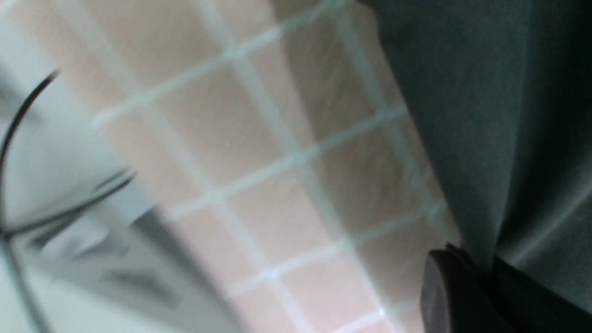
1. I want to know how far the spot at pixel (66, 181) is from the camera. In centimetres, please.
36.6
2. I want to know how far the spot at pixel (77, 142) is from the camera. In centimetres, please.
36.7
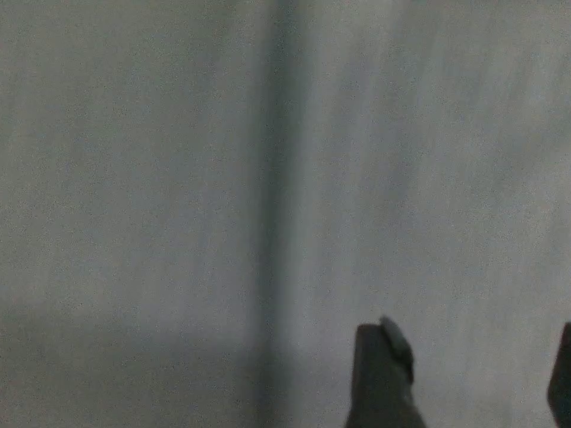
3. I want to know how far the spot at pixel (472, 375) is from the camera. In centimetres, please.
24.4
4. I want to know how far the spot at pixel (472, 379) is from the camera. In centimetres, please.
24.4
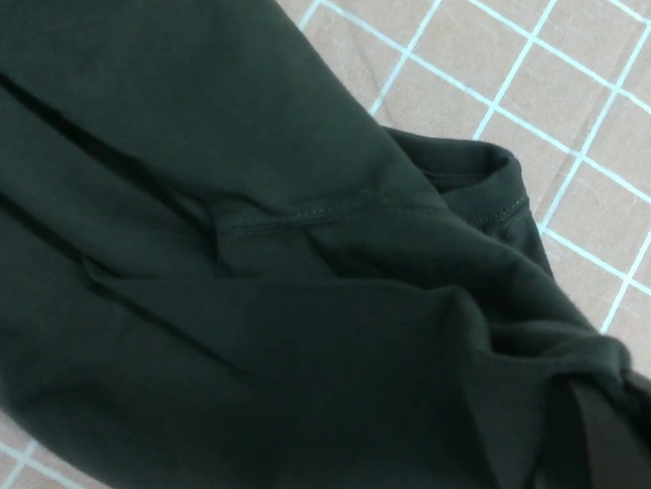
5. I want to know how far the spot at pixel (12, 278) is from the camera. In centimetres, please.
27.2
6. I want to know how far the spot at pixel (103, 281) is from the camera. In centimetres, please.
27.1
